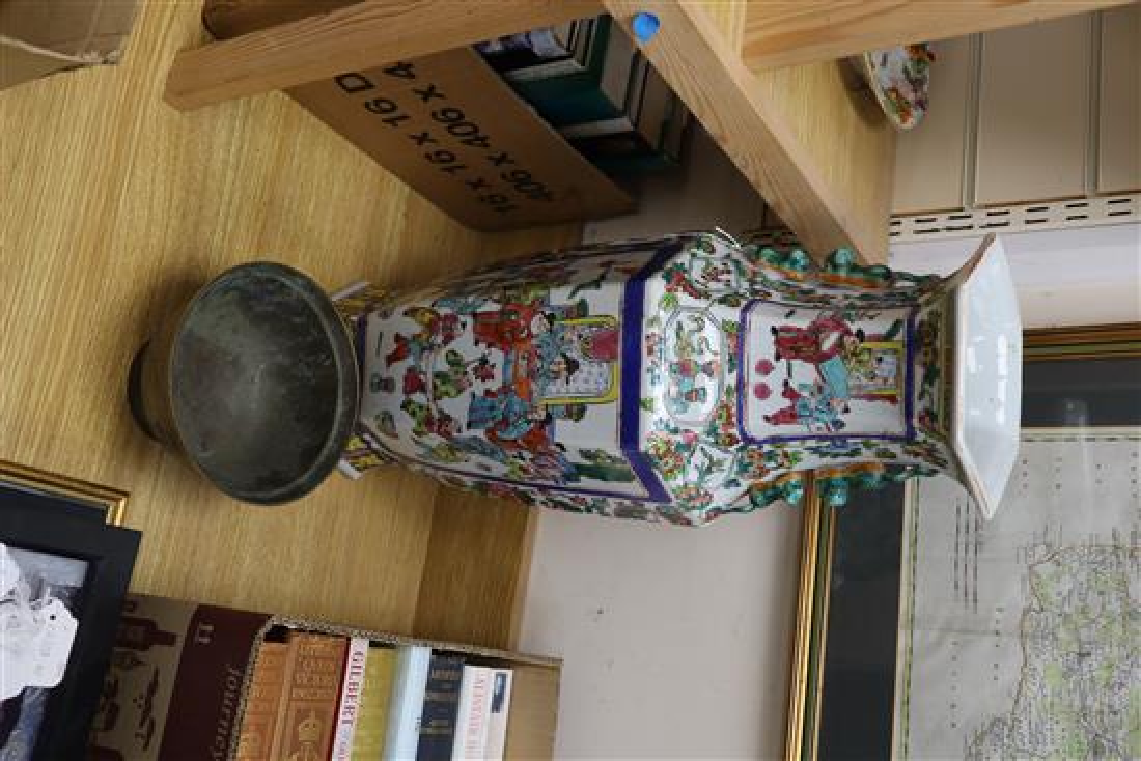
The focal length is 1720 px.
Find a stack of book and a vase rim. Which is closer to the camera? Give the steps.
Stack of book: pixel (596, 94), depth ≈ 172.4 cm
Vase rim: pixel (986, 374), depth ≈ 138.5 cm
Depths: 138.5 < 172.4
Closer: vase rim
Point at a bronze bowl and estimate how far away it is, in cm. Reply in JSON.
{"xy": [252, 384], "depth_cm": 157.6}
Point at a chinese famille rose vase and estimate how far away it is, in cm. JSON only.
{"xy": [693, 378], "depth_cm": 143.0}
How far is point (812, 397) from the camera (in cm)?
141.7
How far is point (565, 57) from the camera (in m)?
1.690
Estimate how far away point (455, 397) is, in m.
1.522
